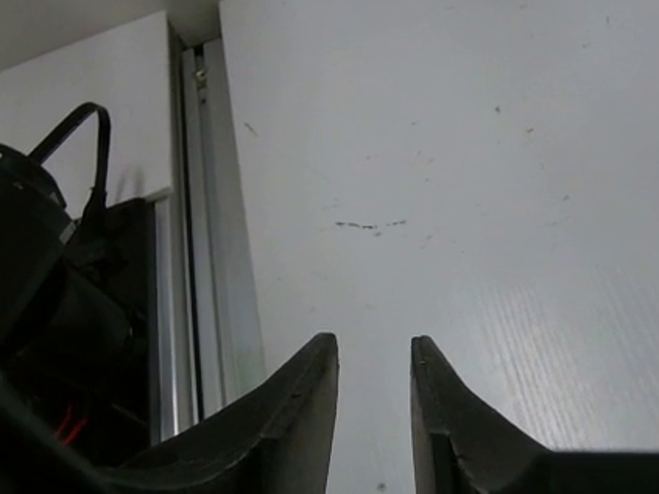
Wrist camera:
| the spot at 246,366/the spot at 276,36 farther from lens | spot at 276,36 |
| the spot at 59,257 z-depth (mm) | 286 |
| larger camera distance the spot at 542,423 or the spot at 536,41 | spot at 536,41 |
| the spot at 231,338 depth estimate (mm) | 332 |
| est. distance the spot at 246,366 to the spot at 321,259 (mm) | 69 |
